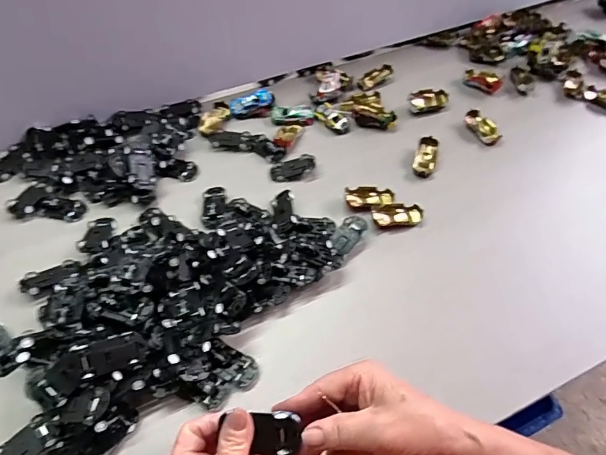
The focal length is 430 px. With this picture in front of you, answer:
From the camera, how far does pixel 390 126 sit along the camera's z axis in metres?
0.645

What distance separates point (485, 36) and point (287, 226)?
0.533m

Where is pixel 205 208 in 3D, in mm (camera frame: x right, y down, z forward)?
(-121, -23, 540)

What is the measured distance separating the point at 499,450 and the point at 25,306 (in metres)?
0.477

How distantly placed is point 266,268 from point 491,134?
1.319 ft

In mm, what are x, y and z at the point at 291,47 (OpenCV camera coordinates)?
(-32, -540, 1326)

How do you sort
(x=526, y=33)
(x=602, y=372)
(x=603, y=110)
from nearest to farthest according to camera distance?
1. (x=603, y=110)
2. (x=526, y=33)
3. (x=602, y=372)

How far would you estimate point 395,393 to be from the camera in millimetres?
296

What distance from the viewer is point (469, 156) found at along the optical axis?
0.602 metres

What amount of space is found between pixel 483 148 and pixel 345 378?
0.436 meters

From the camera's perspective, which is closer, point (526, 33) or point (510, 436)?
point (510, 436)

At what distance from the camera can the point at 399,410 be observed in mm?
286

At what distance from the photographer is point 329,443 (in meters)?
0.289

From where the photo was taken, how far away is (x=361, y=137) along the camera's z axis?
633 mm

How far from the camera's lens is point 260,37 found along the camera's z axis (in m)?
1.331

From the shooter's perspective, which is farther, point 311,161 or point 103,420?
point 311,161

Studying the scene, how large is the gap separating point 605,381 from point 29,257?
136.4cm

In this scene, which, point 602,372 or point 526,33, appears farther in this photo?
point 602,372

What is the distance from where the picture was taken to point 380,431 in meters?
0.279

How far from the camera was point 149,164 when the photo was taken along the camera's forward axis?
22.16 inches

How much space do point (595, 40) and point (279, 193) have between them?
2.076 feet

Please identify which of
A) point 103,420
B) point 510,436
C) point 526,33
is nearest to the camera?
point 510,436

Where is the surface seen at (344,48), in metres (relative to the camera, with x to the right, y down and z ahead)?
(0.125, -0.526, 1.291)
